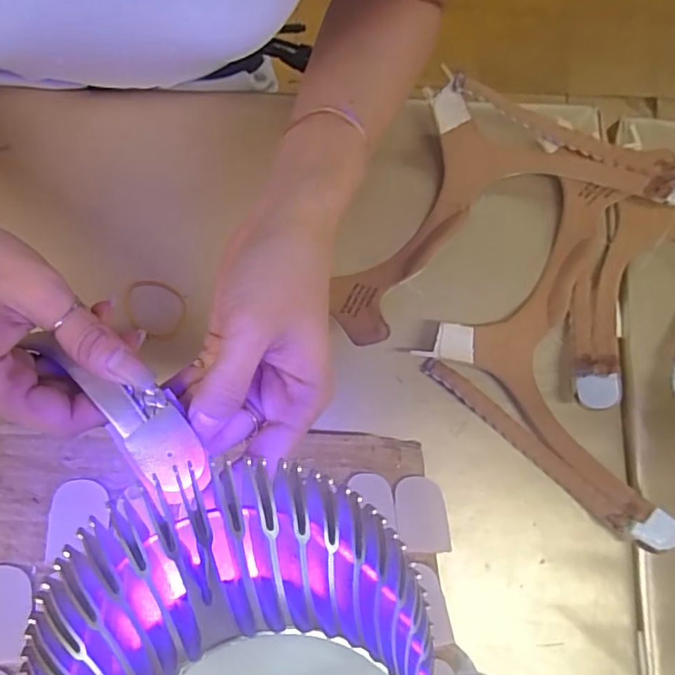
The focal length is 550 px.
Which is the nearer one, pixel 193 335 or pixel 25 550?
pixel 25 550

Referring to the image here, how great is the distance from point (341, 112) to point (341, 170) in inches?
1.59

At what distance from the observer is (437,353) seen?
1.271 ft

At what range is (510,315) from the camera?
419 mm

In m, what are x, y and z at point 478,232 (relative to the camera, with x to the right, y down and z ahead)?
(0.092, -0.069, 0.428)

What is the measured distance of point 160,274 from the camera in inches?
14.72

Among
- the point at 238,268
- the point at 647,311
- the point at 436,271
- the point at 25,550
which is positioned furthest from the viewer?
the point at 647,311

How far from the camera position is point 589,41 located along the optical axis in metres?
1.439

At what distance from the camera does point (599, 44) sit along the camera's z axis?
56.78 inches

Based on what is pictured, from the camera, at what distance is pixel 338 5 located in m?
0.369

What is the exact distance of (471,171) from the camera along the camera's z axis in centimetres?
43.7

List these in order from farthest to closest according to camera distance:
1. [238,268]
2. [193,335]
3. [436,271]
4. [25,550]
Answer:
1. [436,271]
2. [193,335]
3. [25,550]
4. [238,268]

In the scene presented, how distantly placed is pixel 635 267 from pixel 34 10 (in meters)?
0.417

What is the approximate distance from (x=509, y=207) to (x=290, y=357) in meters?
0.262

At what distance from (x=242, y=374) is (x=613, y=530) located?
29.5cm

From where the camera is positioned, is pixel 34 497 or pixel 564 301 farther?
pixel 564 301

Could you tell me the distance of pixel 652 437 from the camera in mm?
431

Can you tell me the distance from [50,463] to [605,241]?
410 mm

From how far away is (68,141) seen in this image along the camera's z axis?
0.389 metres

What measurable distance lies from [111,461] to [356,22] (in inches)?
11.45

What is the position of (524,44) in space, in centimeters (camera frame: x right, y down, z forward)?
(37.9, -62.5, 140.5)

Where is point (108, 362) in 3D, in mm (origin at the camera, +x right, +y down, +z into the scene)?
(-100, 11, 224)
